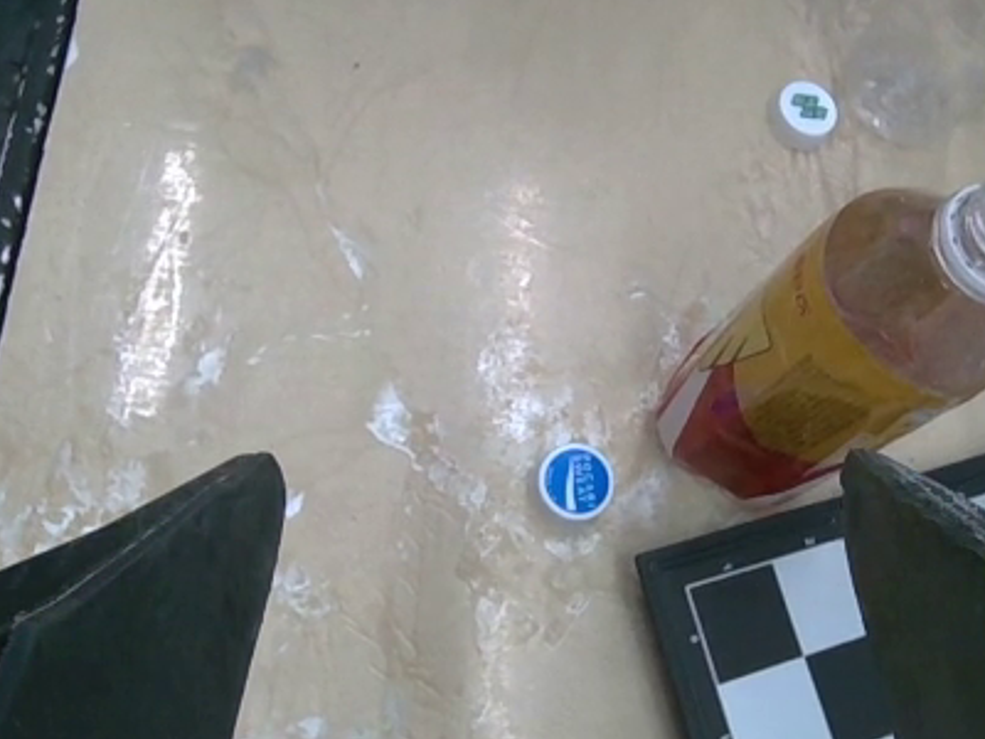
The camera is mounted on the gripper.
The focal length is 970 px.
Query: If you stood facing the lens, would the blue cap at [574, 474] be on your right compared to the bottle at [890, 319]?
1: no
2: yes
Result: 2
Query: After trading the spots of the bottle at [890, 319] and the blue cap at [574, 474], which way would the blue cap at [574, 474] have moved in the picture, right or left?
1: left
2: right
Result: 2
